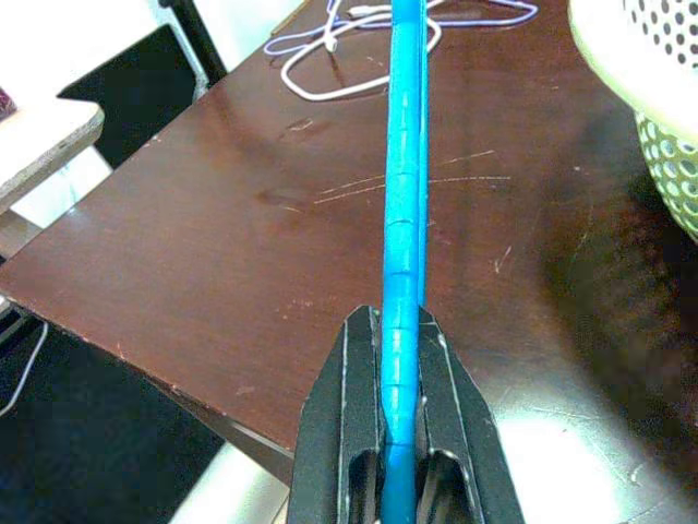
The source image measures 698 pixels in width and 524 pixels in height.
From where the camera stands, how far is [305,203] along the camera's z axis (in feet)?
0.95

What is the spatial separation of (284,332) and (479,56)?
0.27 metres

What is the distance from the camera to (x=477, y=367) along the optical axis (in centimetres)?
18.6

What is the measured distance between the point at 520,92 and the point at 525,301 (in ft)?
0.57

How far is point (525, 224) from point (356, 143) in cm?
13.8

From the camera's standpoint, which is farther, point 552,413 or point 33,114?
point 33,114

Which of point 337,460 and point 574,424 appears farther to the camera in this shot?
point 574,424

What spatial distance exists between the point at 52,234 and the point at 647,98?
391 millimetres

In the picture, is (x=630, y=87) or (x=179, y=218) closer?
(x=630, y=87)

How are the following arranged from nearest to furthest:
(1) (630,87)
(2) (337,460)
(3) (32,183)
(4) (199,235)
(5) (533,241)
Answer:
1. (2) (337,460)
2. (1) (630,87)
3. (5) (533,241)
4. (4) (199,235)
5. (3) (32,183)

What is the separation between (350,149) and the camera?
1.032 feet

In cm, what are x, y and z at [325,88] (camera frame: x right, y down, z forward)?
(-2.1, -14.8, 38.4)

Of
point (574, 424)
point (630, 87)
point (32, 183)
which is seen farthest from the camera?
point (32, 183)

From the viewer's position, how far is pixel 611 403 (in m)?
0.16

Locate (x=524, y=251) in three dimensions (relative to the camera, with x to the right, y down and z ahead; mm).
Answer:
(84, -5, 217)

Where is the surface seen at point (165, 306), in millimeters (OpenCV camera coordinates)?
(-109, 26, 264)

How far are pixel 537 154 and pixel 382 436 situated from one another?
0.765ft

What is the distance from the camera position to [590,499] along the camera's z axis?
14.7 cm

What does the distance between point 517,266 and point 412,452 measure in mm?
156

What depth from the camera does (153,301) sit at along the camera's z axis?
27.0cm

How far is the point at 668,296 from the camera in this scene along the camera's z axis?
184 millimetres

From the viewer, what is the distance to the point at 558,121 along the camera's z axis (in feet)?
0.90

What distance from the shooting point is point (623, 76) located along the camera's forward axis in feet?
0.41
